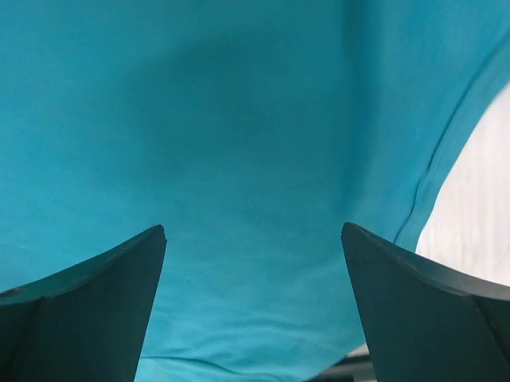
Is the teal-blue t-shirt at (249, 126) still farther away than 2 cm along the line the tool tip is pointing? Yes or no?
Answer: yes
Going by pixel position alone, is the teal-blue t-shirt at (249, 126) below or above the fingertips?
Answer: above
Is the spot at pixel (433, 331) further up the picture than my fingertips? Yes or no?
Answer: no
